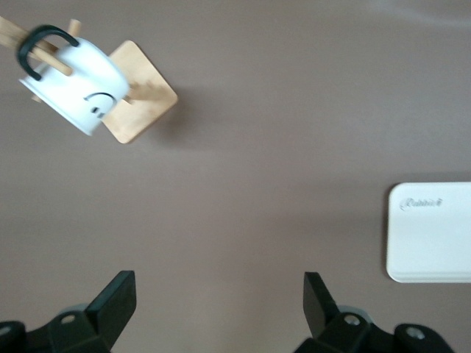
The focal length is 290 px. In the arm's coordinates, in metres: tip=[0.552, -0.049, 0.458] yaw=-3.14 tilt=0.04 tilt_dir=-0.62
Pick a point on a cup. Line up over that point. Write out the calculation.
Cup: pixel (84, 95)
Going straight down, the gripper lands at: (241, 194)
Error right in the image ≈ -0.173 m
Error up in the image ≈ 0.152 m
Image right, in the arm's axes = (cos(yaw), sin(yaw)) = (cos(-3.14), sin(-3.14)) = (-1.000, -0.002)
Image up, in the arm's axes = (-sin(yaw), cos(yaw)) = (0.002, -1.000)
Move = error right · image right + error up · image up = -0.173 · (-1.000, -0.002) + 0.152 · (0.002, -1.000) = (0.173, -0.152) m
New position = tip + move = (0.552, -0.049) + (0.173, -0.152) = (0.725, -0.201) m
Distance to move = √(0.173² + (-0.152)²) = 0.230 m
Lined up before the move (within 0.02 m)? 0.230 ≥ 0.02, so no
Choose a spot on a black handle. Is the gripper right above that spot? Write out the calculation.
Black handle: pixel (43, 31)
Going straight down, the gripper lands at: (241, 194)
Error right in the image ≈ -0.200 m
Error up in the image ≈ 0.215 m
Image right, in the arm's axes = (cos(yaw), sin(yaw)) = (cos(-3.14), sin(-3.14)) = (-1.000, -0.002)
Image up, in the arm's axes = (-sin(yaw), cos(yaw)) = (0.002, -1.000)
Move = error right · image right + error up · image up = -0.200 · (-1.000, -0.002) + 0.215 · (0.002, -1.000) = (0.200, -0.215) m
New position = tip + move = (0.552, -0.049) + (0.200, -0.215) = (0.752, -0.264) m
Distance to move = √(0.200² + (-0.215)²) = 0.294 m
Lined up (within 0.02 m)? 0.294 ≥ 0.02, so no
